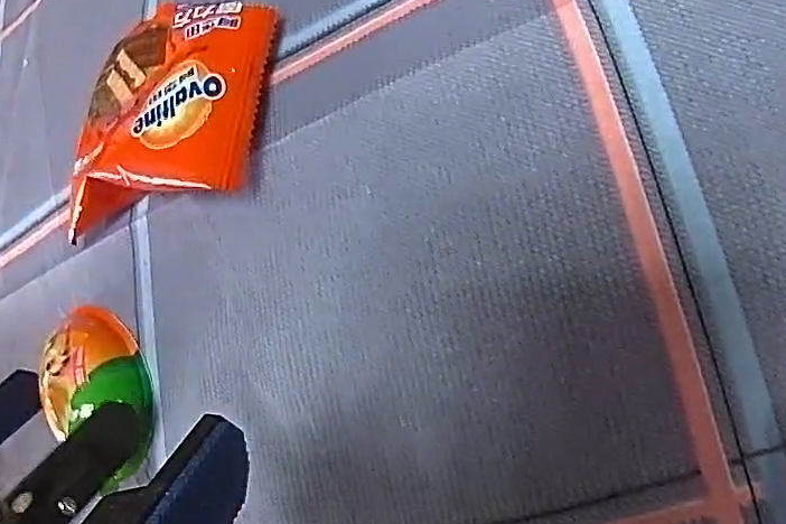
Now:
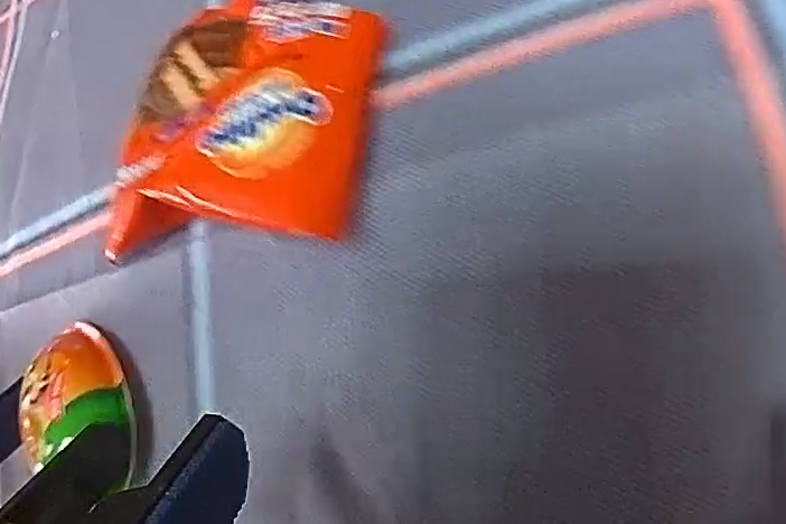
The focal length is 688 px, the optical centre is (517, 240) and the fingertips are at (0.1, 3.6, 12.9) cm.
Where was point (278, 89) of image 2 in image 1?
[189, 76]
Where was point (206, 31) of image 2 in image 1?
[138, 39]
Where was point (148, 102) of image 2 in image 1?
[95, 105]
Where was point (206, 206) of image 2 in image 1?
[137, 179]
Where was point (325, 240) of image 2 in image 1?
[228, 192]
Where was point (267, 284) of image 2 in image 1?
[191, 242]
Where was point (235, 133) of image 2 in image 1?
[157, 116]
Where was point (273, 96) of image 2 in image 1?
[185, 83]
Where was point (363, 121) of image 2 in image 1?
[260, 95]
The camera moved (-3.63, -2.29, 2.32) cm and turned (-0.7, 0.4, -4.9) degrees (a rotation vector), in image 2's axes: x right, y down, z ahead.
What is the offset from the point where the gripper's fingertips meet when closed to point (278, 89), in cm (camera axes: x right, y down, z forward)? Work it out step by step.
In image 1: (189, 76)
Lens distortion: too large to triangulate
Estimated depth ≈ 16.8 cm
Right of the camera ≈ -6.2 cm
Down from the camera ≈ -3.9 cm
Offset = (right, down, depth) - fingertips = (-6.2, -3.9, 16.8) - (0.1, 3.6, 12.9) = (-6.3, -7.5, 3.9) cm
If I closed now, would that point be between the fingertips? no
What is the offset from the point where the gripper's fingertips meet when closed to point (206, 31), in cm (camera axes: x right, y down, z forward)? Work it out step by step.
In image 1: (138, 39)
Lens distortion: too large to triangulate
Estimated depth ≈ 18.9 cm
Right of the camera ≈ -9.6 cm
Down from the camera ≈ -6.4 cm
Offset = (right, down, depth) - fingertips = (-9.6, -6.4, 18.9) - (0.1, 3.6, 12.9) = (-9.7, -10.0, 6.0) cm
If I closed now, would that point be between the fingertips? no
